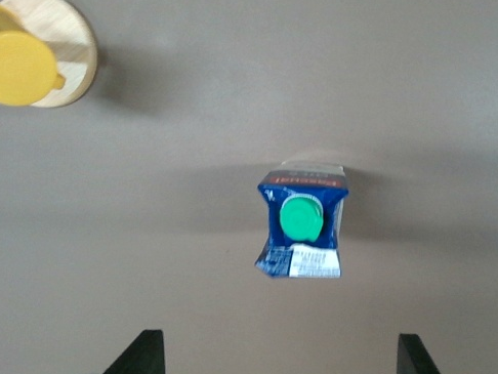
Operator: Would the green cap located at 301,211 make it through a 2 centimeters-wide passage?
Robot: no
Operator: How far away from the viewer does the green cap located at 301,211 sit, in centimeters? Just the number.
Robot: 29.3
